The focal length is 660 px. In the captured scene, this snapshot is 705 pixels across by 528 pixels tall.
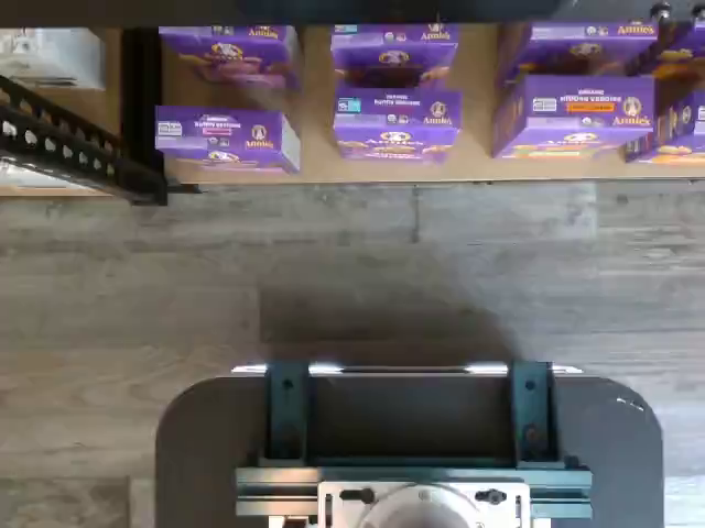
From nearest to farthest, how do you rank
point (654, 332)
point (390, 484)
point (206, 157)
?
point (390, 484) → point (206, 157) → point (654, 332)

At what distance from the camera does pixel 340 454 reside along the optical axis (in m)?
0.674

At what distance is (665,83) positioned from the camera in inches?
35.11

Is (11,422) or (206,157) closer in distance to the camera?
(206,157)

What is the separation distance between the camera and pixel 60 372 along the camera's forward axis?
1.041 m

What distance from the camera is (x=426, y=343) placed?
1.021 m

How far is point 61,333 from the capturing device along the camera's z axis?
3.414 ft

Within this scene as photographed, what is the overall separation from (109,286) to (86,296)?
1.55 inches

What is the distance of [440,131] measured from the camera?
0.749 m

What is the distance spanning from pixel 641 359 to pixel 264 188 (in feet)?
2.068

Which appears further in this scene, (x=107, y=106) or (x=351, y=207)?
(x=351, y=207)

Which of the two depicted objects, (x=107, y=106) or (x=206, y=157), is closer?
(x=206, y=157)

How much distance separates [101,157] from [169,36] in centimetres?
15.9

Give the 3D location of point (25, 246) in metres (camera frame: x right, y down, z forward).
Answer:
(-0.523, -0.045, 1.041)

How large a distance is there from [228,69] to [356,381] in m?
0.452

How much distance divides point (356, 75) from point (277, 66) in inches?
3.98

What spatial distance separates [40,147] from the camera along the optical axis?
64.5cm

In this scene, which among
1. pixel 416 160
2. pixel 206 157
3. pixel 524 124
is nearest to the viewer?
pixel 524 124

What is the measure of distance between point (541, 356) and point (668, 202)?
30.0 cm

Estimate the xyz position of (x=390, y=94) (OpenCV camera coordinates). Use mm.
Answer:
(31, -200, 731)

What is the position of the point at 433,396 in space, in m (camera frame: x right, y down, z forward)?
(0.073, 0.123, 0.675)

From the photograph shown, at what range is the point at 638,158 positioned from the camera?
89.6cm

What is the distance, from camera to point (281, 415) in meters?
0.655
